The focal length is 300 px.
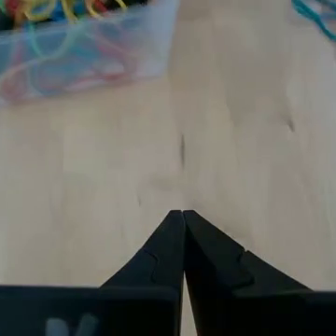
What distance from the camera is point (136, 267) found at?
6.4cm

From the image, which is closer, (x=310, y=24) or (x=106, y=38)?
(x=106, y=38)

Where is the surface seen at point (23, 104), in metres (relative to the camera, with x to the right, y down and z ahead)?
(-0.126, -0.055, 0.254)

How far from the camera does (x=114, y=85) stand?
0.851ft

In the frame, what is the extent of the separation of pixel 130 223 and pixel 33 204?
79mm

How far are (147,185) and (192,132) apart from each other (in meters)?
0.055

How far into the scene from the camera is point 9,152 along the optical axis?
24.2cm

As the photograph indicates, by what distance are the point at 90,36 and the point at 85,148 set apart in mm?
87

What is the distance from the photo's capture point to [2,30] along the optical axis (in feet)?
0.796

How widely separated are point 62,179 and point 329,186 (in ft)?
0.670

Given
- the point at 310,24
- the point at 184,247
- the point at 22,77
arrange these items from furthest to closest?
the point at 310,24 > the point at 22,77 > the point at 184,247

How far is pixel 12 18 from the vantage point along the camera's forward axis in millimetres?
249

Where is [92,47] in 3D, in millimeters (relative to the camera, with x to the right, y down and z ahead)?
(-53, -83, 207)

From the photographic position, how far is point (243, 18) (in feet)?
0.911

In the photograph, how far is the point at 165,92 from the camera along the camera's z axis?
0.257 metres

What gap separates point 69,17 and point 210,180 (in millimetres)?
174

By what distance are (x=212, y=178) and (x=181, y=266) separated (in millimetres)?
172

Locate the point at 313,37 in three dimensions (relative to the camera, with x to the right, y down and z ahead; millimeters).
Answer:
(126, -114, 272)

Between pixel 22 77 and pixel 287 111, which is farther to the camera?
pixel 287 111

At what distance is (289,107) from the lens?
25.3 centimetres

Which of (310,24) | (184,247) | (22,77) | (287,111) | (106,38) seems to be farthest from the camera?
(310,24)

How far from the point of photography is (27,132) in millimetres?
247

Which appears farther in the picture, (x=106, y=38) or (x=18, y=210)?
(x=18, y=210)
